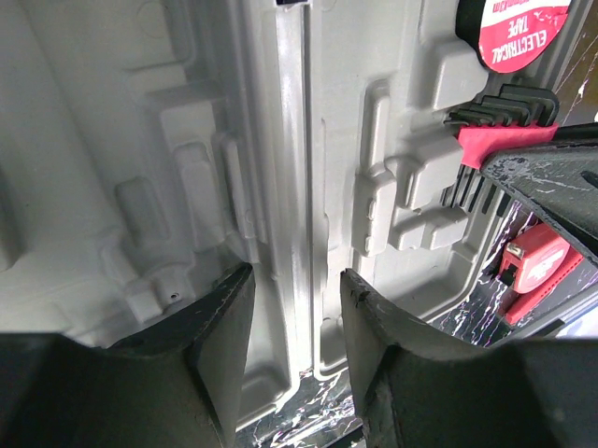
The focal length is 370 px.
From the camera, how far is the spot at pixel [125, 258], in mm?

Its depth is about 113 millimetres.

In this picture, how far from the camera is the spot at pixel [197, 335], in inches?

3.0 inches, roughly.

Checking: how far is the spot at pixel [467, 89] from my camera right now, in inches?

Depth: 5.4 inches.

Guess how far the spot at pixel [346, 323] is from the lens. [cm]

I'd estimate 12.0 centimetres.

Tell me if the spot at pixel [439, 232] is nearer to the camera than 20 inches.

yes

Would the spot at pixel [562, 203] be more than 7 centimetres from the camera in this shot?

yes

